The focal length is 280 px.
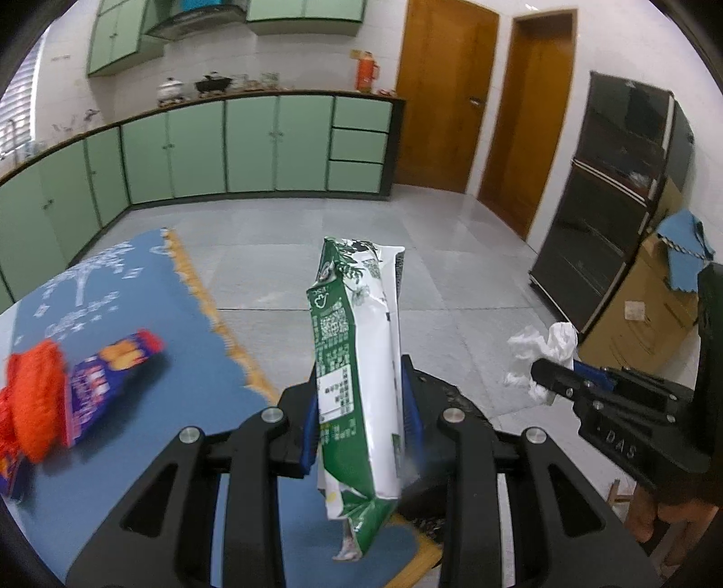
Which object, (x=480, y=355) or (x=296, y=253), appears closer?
(x=480, y=355)

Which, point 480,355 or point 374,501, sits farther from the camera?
point 480,355

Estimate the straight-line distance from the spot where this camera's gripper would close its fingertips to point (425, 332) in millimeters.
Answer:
890

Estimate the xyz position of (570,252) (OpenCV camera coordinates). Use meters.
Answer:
(0.968, -0.210, 1.025)

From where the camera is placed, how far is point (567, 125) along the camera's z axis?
3.871ft

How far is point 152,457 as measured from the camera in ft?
0.416

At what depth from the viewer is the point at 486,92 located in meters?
1.880

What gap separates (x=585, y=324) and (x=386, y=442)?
4.284 feet

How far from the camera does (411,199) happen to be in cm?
213.7

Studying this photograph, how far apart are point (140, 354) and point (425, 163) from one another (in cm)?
262.9

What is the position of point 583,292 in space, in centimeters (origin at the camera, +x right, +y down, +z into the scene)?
(99.0, -2.1, 96.6)

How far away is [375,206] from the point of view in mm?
1877

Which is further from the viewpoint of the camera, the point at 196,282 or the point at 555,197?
the point at 555,197

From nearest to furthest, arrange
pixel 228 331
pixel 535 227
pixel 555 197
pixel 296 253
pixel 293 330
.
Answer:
pixel 228 331
pixel 293 330
pixel 296 253
pixel 555 197
pixel 535 227

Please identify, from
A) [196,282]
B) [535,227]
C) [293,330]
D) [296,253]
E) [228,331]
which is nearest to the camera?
[228,331]

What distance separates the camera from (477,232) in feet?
5.899

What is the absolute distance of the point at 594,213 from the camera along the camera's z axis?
861mm

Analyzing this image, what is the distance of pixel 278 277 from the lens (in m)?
1.139

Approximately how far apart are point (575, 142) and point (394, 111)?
1.227 m

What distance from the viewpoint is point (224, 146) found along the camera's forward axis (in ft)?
4.980

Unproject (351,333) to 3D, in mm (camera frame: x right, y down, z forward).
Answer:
(-5, 14, 103)

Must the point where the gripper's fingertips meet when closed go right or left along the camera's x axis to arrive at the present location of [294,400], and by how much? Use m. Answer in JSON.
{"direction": "left", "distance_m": 0.024}

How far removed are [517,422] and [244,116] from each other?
2.141m

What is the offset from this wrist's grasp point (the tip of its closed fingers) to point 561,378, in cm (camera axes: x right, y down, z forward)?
(12.0, 1.5, 0.2)

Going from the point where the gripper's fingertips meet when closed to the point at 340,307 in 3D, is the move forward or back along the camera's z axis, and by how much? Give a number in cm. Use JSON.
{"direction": "back", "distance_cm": 1.9}

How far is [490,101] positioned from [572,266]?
1909 millimetres
